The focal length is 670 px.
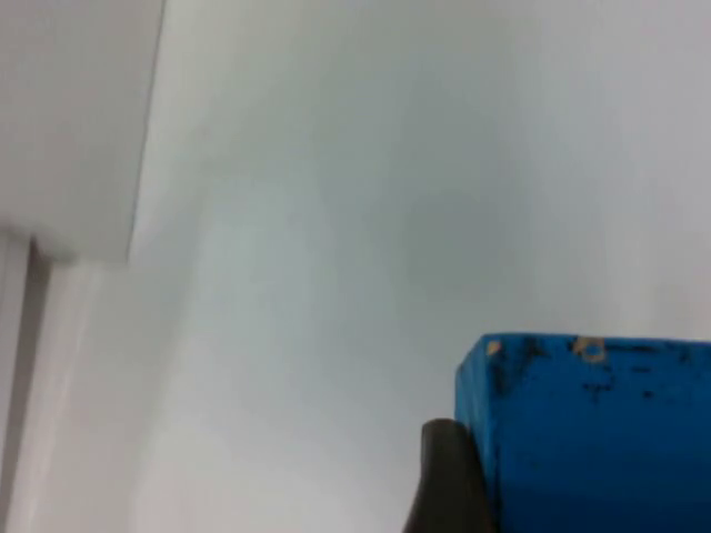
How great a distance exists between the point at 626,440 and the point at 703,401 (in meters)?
0.013

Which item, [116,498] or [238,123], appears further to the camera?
[238,123]

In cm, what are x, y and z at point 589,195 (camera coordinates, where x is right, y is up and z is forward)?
(9.6, 3.7, 28.0)

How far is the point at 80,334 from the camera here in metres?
0.277

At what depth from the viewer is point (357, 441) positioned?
10.44 inches

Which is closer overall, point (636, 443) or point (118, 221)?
point (636, 443)

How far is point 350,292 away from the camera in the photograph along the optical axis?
276mm

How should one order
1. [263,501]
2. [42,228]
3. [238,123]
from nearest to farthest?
1. [42,228]
2. [263,501]
3. [238,123]

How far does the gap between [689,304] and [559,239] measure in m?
0.056

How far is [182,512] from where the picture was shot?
0.862ft

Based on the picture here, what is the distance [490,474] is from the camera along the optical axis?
9.7 centimetres

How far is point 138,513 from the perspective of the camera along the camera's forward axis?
263 millimetres

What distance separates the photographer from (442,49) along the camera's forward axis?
0.294m

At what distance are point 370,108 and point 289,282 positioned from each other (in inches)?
3.27

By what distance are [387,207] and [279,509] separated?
0.420 feet

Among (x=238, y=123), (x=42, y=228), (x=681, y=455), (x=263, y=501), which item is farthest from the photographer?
(x=238, y=123)

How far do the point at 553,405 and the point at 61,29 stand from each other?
0.191 metres

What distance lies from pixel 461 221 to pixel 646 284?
0.077 m

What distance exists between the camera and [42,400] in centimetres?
27.2

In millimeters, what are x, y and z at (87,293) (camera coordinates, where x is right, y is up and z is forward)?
(-109, -3, 279)

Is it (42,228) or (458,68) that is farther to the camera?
(458,68)

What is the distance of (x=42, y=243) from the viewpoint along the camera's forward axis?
0.238 m

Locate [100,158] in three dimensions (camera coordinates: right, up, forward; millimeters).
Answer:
(-92, 46, 246)
